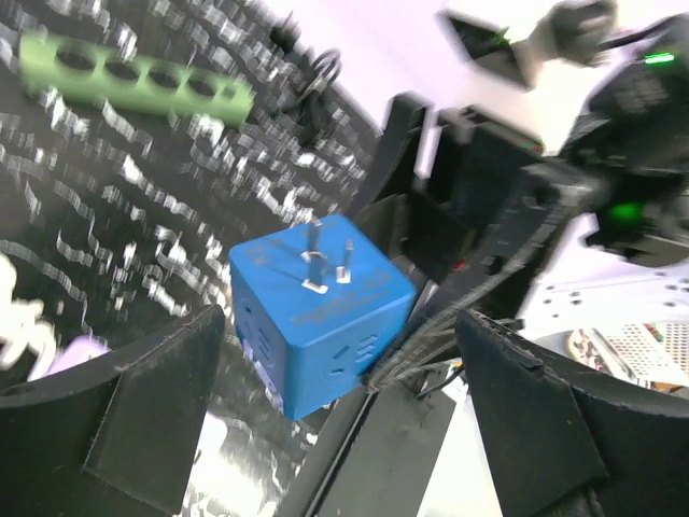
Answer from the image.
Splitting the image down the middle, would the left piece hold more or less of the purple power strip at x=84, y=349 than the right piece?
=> More
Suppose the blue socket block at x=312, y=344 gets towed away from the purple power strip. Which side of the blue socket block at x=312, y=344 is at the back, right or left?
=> Left
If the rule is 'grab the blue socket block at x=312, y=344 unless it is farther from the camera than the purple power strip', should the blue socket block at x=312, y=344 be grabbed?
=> Yes
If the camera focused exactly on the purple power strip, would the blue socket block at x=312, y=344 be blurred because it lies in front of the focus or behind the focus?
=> In front of the focus
